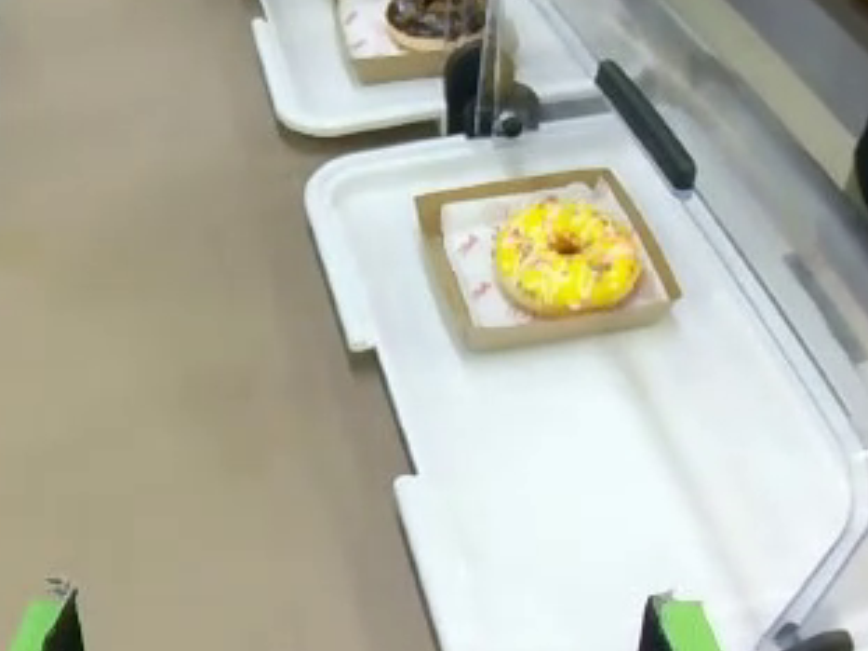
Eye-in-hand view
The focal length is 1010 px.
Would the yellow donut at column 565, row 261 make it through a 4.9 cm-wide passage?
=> Nope
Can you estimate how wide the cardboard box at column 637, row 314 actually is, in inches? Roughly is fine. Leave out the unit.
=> 6
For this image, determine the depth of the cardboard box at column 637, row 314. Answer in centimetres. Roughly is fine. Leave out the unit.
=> 60
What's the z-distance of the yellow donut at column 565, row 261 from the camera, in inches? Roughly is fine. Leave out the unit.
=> 24
